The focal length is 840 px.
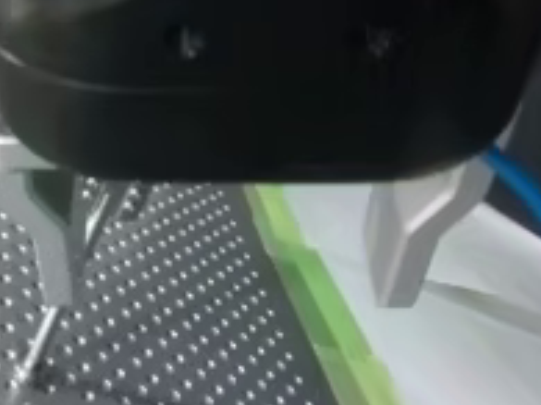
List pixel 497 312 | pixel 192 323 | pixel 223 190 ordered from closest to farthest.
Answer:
pixel 192 323 < pixel 223 190 < pixel 497 312

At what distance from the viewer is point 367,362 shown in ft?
1.849

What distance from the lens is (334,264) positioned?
0.657m

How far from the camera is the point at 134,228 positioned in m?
0.562

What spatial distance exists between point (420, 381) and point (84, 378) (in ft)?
0.825

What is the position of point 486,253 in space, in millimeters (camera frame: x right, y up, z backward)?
(205, -50, -838)

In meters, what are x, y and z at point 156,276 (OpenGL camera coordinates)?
(-0.072, -0.046, -0.527)

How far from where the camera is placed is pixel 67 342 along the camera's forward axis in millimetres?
436

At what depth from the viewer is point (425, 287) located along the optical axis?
70.6 centimetres

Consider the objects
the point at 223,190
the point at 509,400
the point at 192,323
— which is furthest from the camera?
the point at 223,190

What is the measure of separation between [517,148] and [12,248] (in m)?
0.650

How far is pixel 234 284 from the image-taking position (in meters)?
0.565

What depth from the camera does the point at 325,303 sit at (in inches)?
23.59

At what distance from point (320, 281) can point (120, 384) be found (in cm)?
22.9

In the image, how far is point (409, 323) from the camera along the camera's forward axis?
63.8cm

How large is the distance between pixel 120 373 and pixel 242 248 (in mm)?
191

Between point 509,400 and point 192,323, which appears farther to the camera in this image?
point 509,400

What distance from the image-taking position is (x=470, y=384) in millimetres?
610

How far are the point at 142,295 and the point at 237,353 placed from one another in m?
0.067

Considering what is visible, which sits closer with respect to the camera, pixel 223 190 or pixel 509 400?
pixel 509 400

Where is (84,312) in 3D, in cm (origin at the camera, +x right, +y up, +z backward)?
(-10.4, -6.1, -46.3)

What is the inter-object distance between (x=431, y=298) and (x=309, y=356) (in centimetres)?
19.3
